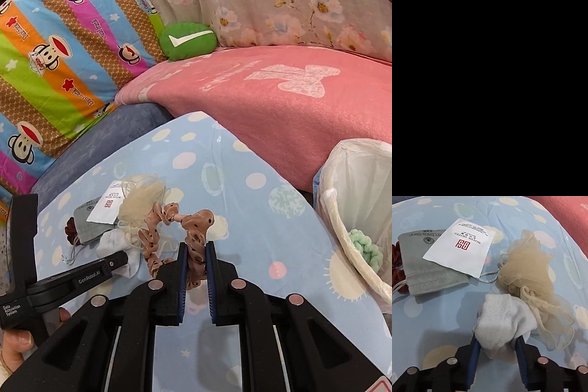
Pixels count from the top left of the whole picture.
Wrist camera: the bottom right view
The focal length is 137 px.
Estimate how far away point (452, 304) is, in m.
0.14
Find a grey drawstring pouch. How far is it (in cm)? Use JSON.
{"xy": [425, 273], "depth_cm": 12.5}
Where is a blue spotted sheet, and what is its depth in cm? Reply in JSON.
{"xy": [407, 337], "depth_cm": 11.8}
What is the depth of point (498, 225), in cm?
21.5
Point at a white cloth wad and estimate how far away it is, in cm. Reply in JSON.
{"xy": [503, 319], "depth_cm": 10.7}
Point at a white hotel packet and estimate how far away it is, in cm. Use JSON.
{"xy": [461, 248], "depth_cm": 15.5}
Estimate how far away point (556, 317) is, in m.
0.12
